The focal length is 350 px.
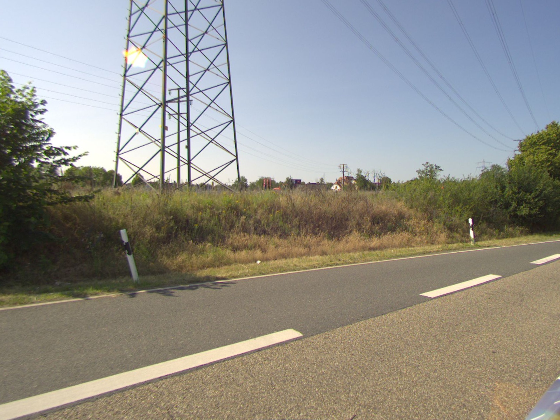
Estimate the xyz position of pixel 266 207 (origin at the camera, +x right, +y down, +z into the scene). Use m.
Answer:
(-0.53, -0.12, 13.63)

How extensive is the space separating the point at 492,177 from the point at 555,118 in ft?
37.0

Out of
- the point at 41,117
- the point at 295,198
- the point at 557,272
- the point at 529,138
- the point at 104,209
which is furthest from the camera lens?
the point at 529,138

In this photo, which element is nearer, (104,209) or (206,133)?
(104,209)

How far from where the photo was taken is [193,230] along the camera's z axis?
11.0 metres

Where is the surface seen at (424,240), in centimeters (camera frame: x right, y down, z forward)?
(649, 134, 1543)

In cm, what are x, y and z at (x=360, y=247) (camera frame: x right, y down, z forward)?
(302, 135, 1293)

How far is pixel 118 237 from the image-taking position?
9.44m

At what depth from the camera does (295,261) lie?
9935 mm

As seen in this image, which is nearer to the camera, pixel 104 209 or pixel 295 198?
pixel 104 209

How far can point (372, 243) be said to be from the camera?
13306 mm

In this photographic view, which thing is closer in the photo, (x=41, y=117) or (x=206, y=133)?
(x=41, y=117)

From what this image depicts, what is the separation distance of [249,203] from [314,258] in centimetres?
390

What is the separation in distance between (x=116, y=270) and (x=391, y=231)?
11549mm

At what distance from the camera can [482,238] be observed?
1740 cm

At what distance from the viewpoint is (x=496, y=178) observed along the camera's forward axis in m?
22.5

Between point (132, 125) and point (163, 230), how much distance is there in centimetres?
1598

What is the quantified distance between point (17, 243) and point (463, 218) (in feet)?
61.4

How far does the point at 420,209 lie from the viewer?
18046mm

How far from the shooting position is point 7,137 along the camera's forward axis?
25.7ft

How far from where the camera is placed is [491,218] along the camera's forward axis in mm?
20155

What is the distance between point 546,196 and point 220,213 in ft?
65.3

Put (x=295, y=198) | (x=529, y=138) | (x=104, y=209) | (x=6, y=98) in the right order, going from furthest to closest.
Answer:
(x=529, y=138) > (x=295, y=198) > (x=104, y=209) > (x=6, y=98)
